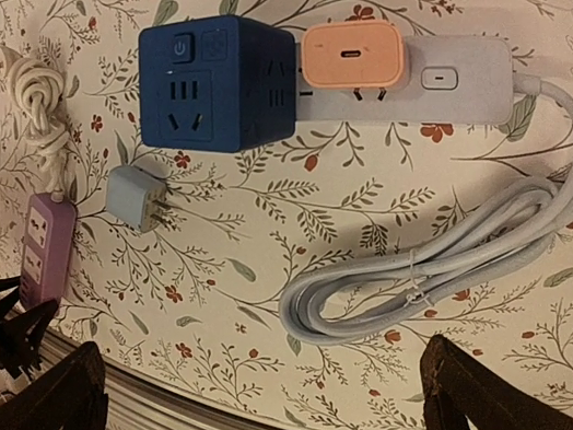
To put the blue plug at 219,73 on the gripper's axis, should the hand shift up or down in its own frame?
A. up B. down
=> A
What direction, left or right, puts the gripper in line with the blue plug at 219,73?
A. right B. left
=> B
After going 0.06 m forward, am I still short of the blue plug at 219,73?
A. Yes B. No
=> A
